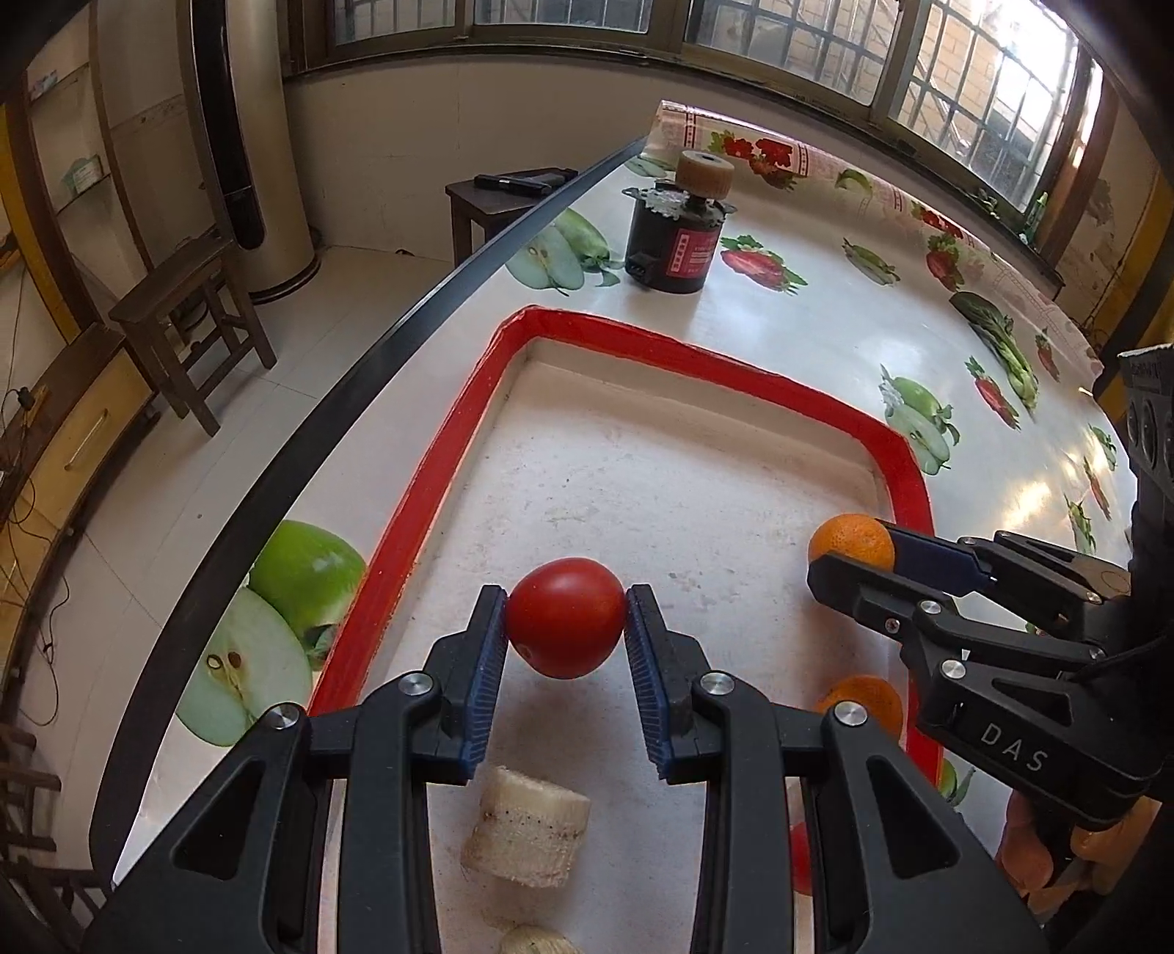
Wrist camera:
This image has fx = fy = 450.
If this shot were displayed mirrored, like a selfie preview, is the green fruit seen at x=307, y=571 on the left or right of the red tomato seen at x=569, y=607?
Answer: Right
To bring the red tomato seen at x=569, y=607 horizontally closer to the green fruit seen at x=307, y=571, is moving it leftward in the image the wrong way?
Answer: No
